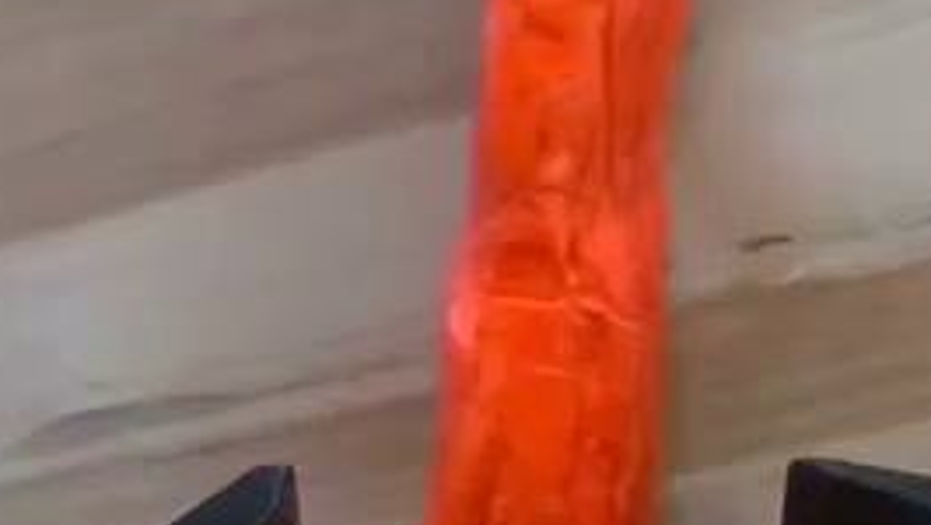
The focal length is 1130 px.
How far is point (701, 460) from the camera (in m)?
0.128
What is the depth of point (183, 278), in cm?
13.3
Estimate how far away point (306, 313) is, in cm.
13.2
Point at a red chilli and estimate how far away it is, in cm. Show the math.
Location: (558, 348)
Opposite edges: (447, 303), (663, 315)
Size in pixels = sqrt((663 - 447)^2 + (315 - 303)^2) = 216 px
Real size: about 2.2 cm
Depth = focal length * real size / size in pixels = 1130 * 2.2 / 216 = 11.5 cm
